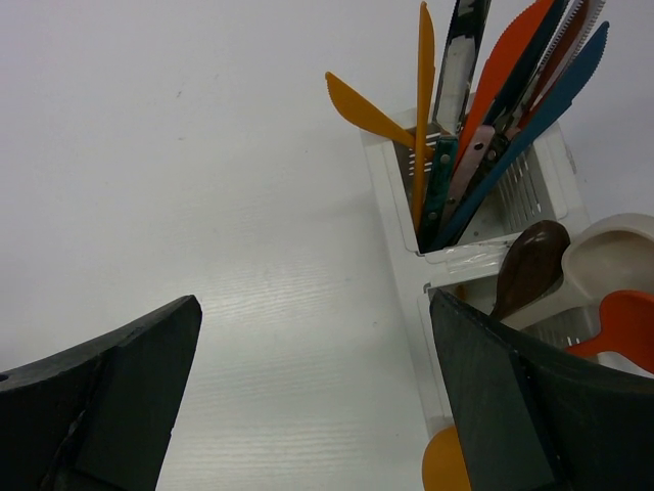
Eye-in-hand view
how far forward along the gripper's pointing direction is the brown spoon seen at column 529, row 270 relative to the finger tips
About 40mm.

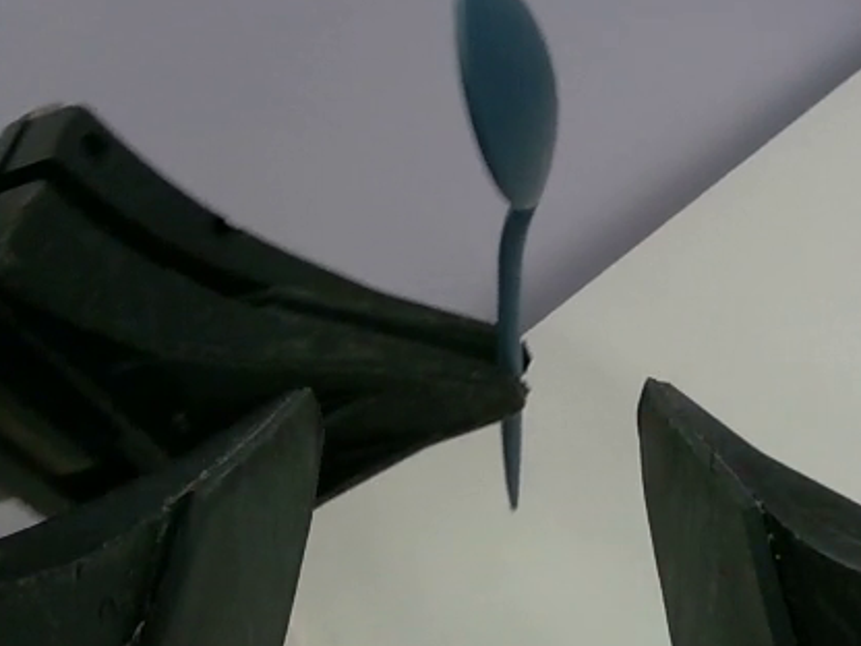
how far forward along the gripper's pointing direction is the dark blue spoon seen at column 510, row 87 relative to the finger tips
About 39mm.

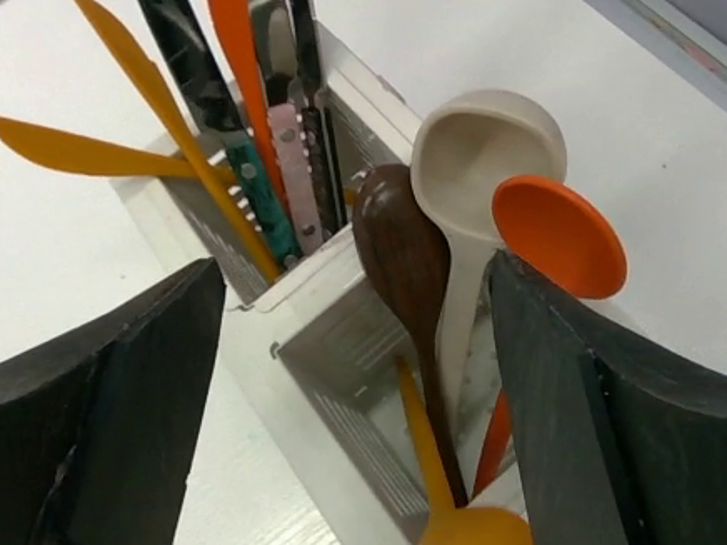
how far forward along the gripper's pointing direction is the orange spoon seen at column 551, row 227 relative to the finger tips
About 24mm.

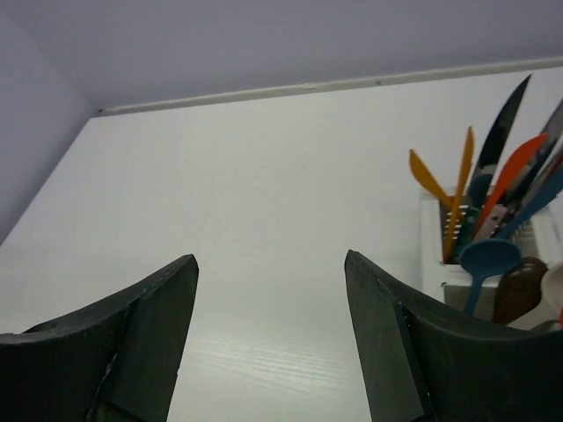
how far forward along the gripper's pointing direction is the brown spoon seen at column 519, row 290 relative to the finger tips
About 41mm.

